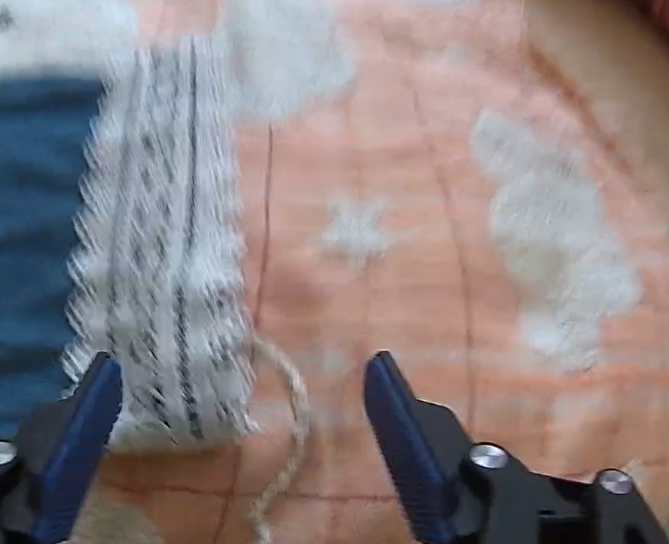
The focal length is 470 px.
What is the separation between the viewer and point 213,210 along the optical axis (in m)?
0.175

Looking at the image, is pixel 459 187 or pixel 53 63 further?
pixel 53 63

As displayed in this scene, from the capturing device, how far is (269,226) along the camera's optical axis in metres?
0.195

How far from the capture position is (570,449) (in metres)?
0.163

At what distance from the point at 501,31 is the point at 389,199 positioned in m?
0.222

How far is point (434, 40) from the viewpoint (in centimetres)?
30.2

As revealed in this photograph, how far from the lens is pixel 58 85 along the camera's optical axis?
21.5 centimetres

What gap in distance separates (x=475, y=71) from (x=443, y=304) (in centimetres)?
18.6

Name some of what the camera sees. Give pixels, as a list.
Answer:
- lace hem [163,250]

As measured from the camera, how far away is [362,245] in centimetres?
19.5

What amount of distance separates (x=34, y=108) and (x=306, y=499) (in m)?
0.230

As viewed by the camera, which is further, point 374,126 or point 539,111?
point 539,111

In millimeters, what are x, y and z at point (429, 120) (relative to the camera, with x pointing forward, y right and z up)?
(249, 55, 82)

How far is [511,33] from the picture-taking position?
0.326 meters

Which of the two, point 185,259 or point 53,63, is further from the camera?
point 53,63

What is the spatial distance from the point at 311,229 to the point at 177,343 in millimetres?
76

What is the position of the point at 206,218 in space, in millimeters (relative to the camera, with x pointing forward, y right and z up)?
(173, -48, 20)

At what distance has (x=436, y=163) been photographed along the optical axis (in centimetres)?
22.9
